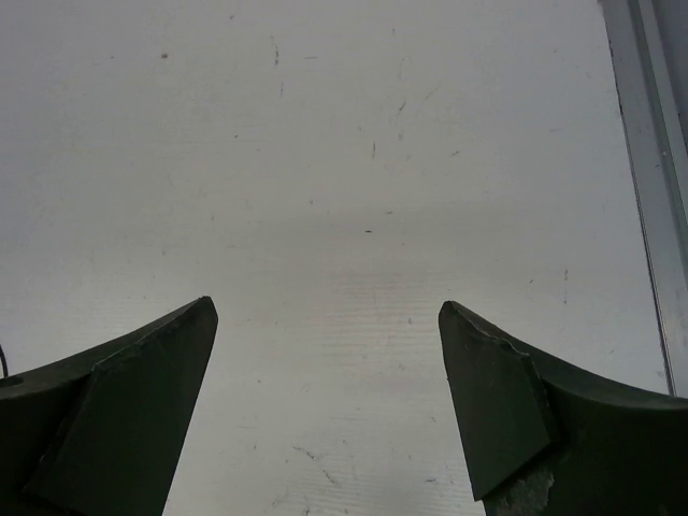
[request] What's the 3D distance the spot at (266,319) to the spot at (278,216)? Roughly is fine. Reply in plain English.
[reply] About 8 cm, straight-line.
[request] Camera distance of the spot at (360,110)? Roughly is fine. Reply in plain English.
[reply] The depth is 35 cm.
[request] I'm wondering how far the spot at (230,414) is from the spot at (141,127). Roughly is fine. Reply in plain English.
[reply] Straight line: 26 cm.
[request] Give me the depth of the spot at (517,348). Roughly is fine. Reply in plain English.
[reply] 10 cm.
